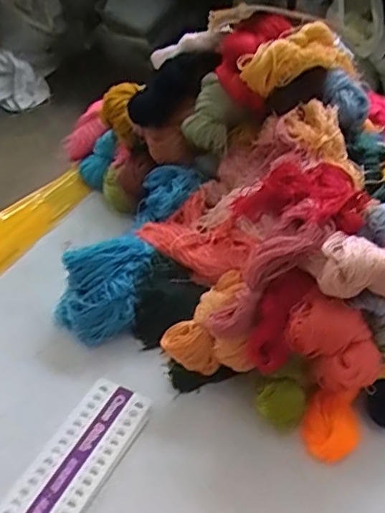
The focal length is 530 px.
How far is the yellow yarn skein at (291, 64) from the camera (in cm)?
80.5
